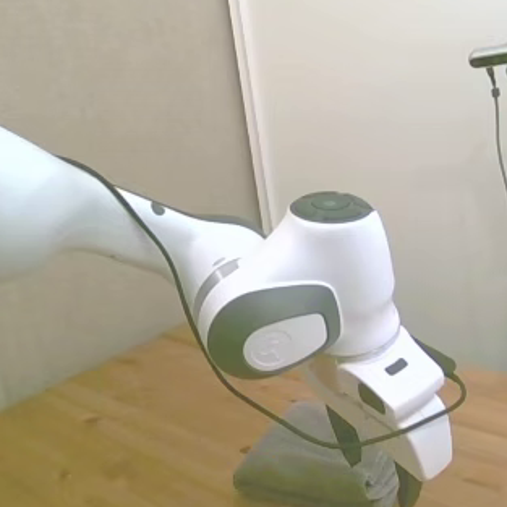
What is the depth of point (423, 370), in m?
0.553
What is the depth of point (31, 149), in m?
0.418
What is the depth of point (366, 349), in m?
0.551
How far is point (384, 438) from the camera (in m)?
0.599
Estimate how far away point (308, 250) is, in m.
0.503
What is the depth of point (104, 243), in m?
0.538
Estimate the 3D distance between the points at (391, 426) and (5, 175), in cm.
38.7
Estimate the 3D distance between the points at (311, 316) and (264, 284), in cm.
4.5
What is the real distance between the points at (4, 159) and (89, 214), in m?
0.117
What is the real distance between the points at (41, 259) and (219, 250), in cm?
16.0
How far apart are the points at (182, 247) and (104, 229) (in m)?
0.075
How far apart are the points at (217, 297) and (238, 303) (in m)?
0.023
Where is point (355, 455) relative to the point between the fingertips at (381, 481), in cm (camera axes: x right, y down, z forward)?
-2.6, -2.0, 2.4
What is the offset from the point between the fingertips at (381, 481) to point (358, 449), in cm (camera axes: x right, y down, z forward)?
-2.3, -2.7, 2.4
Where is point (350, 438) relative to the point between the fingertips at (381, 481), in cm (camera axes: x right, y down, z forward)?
-3.3, -4.5, 0.9
